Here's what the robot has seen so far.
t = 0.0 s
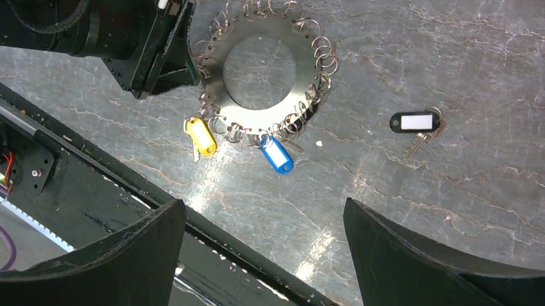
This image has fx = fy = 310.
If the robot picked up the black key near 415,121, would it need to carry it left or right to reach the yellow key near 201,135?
left
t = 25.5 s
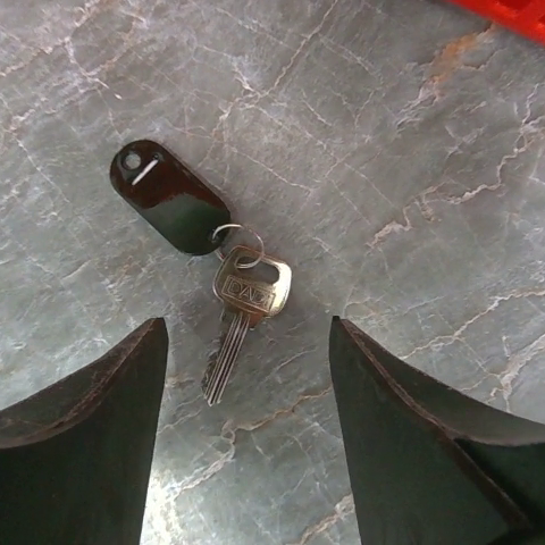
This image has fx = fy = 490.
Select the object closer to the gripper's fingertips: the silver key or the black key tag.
the silver key
